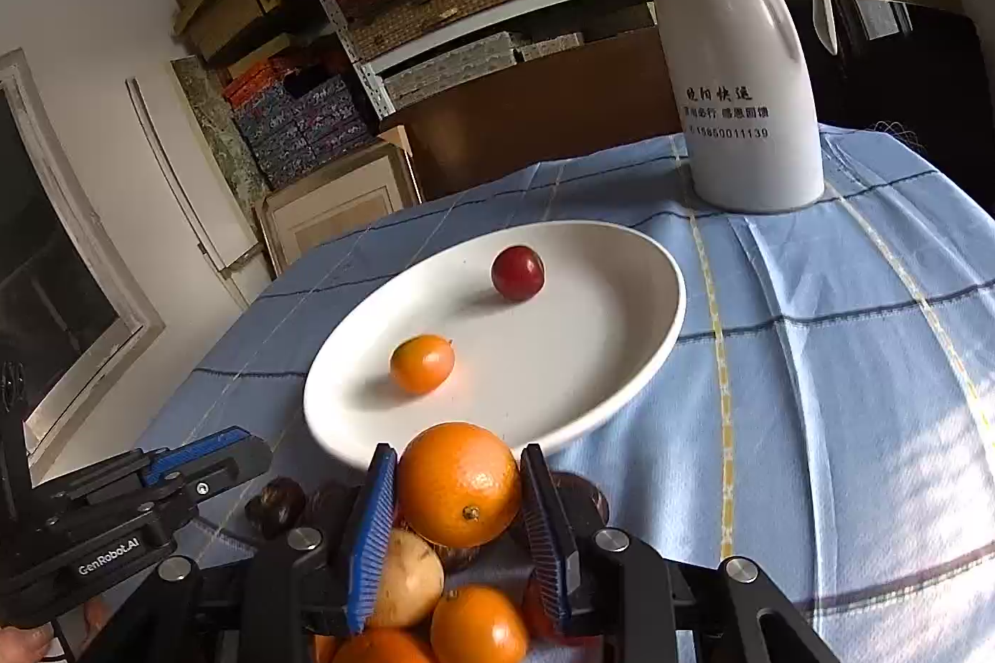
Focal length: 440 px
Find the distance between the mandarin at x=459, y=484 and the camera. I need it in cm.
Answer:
10.5 cm.
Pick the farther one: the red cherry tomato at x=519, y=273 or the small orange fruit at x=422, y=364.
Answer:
The red cherry tomato.
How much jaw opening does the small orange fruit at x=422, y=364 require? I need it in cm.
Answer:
4.3 cm.
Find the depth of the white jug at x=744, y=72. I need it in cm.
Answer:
24.1 cm.
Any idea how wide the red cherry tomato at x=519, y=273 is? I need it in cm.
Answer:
4.0 cm.
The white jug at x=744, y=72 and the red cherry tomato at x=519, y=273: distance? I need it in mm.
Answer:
251 mm.
